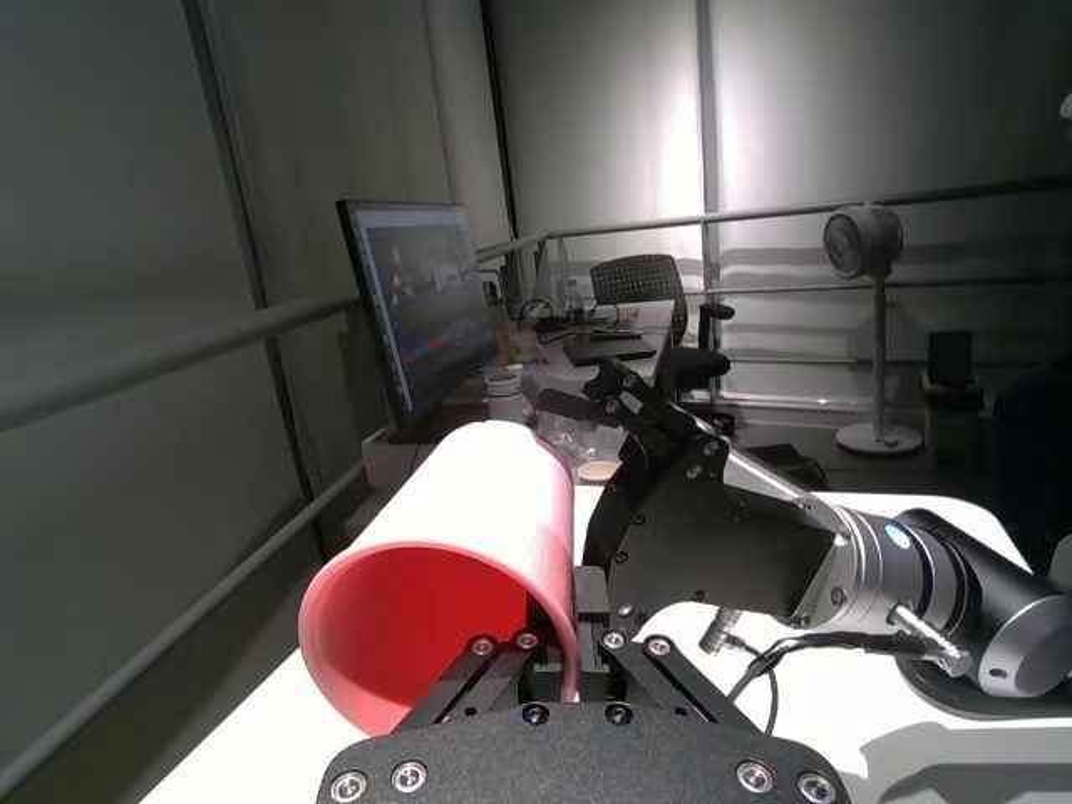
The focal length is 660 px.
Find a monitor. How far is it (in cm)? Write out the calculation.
Pixel: (419, 302)
Edges: (400, 205), (448, 391)
Apparent size = √((448 - 400)² + (391 - 205)²) = 192 px
Real size ≈ 36.3 cm
Distance = focal length × real size / apparent size = 660 × 36.3 / 192 = 124.8 cm
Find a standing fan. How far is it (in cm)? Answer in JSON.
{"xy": [863, 243], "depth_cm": 241.3}
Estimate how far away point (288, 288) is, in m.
1.486
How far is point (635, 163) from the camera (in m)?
3.088
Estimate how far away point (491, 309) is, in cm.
207.0
